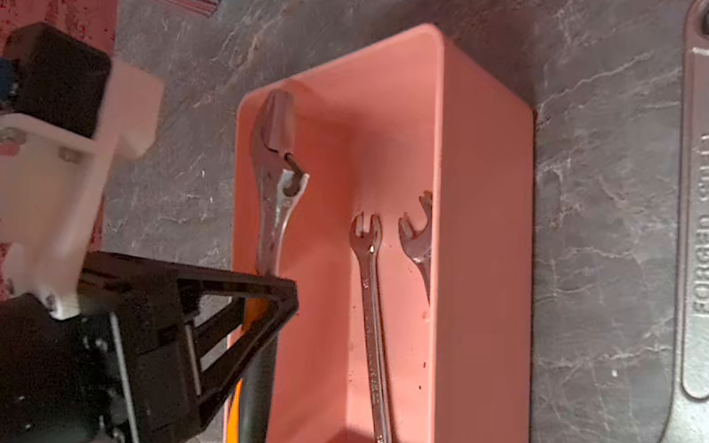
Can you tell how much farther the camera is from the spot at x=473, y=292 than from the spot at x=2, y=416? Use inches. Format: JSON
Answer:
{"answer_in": 2}
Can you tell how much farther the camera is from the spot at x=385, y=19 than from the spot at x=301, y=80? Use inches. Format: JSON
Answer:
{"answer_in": 3}
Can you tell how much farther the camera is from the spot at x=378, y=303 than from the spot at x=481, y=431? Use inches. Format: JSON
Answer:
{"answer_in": 5}
